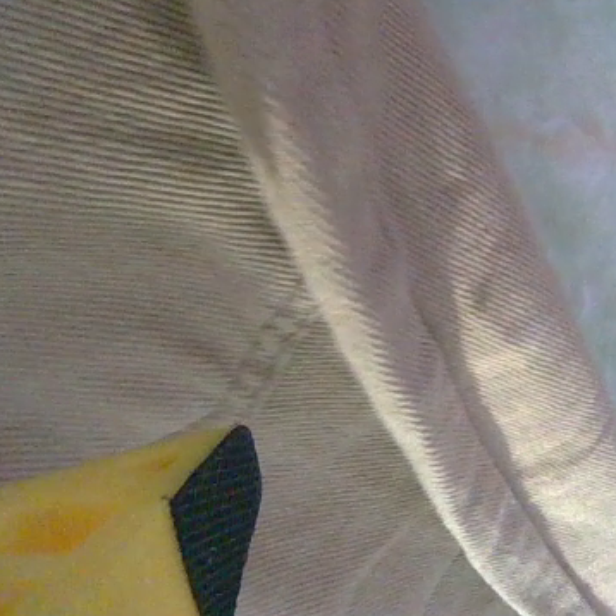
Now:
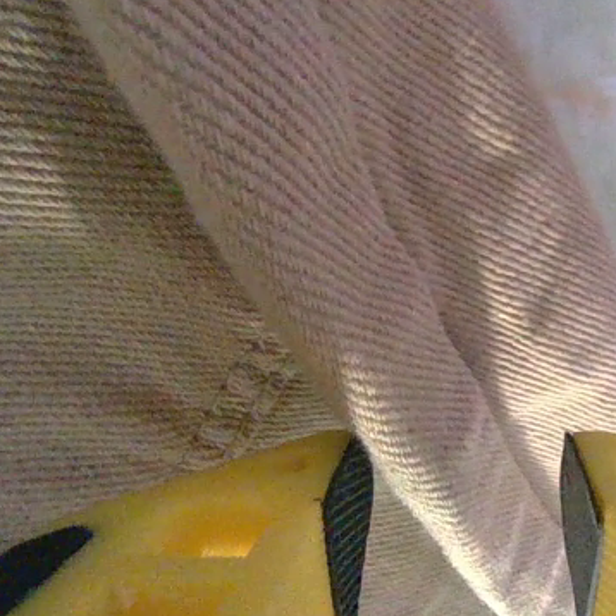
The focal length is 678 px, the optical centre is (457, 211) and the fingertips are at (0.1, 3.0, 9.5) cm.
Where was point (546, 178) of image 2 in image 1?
[485, 197]
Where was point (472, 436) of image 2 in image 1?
[439, 385]
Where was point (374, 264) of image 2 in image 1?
[369, 256]
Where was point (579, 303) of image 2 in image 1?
[510, 290]
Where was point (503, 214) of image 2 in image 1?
[453, 221]
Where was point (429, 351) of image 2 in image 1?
[403, 322]
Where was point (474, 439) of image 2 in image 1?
[440, 388]
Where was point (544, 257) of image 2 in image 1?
[484, 254]
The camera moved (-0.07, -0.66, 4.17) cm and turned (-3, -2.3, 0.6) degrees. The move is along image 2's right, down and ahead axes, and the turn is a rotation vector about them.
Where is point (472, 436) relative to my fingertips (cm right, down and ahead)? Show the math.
In image 1: (439, 385)
Lens distortion: small
Without the rotation = (439, 385) rotated by (3, 2.3, -0.6) degrees = (468, 348)
Shift in y = 348 - 436 = -88 px
Pixels from centre = 348 - 211 = 137 px
Depth = (focal length * move down - pixels from centre * move ahead) / shift = (678 * (-0.66) - 137 * 4.17) / (-88) = (-447.48 - 571.29) / (-88) = -1018.77 / (-88) = 11.6 cm
Right of the camera = (x - centre x) * depth / focal length = (472 - 457) * 11.6 / 678 = 0.3 cm
Down from the camera = (y - centre y) * depth / focal length = (436 - 211) * 11.6 / 678 = 3.8 cm
From the fingertips = (right, down, depth) - fingertips = (0.3, 3.8, 11.6) - (0.1, 3.0, 9.5) = (0.2, 0.8, 2.1) cm
Would closing now pinch that exact spot? maybe
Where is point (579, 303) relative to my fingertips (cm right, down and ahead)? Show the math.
In image 1: (510, 290)
Lens distortion: small
Without the rotation = (510, 290) rotated by (3, 2.3, -0.6) degrees = (538, 254)
Shift in y = 254 - 303 = -49 px
Pixels from centre = 254 - 211 = 43 px
Depth = (focal length * move down - pixels from centre * move ahead) / shift = (678 * (-0.66) - 43 * 4.17) / (-49) = (-447.48 - 179.31) / (-49) = -626.79 / (-49) = 12.8 cm
Right of the camera = (x - centre x) * depth / focal length = (579 - 457) * 12.8 / 678 = 2.3 cm
Down from the camera = (y - centre y) * depth / focal length = (303 - 211) * 12.8 / 678 = 1.7 cm
From the fingertips = (right, down, depth) - fingertips = (2.3, 1.7, 12.8) - (0.1, 3.0, 9.5) = (2.2, -1.3, 3.3) cm
Would closing now pinch that exact spot? no
